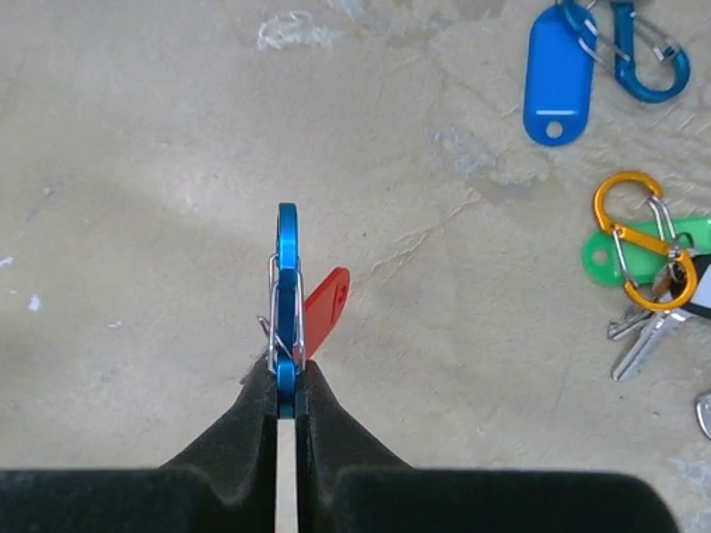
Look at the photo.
Question: Rotate the picture 90 degrees clockwise. Does the green tag at (710, 235) end up above or below the blue tag at (560, 67)?
Answer: below

Question: With a barrier placed midway between the green tag at (710, 235) and the blue tag at (560, 67), which side of it in the image, left or right, would the arm reach to grab the blue tag at (560, 67)?
Answer: left

Question: In a left-right mirrored copy of this photo, which side shows the blue clip at (629, 25), left or right?
Answer: left

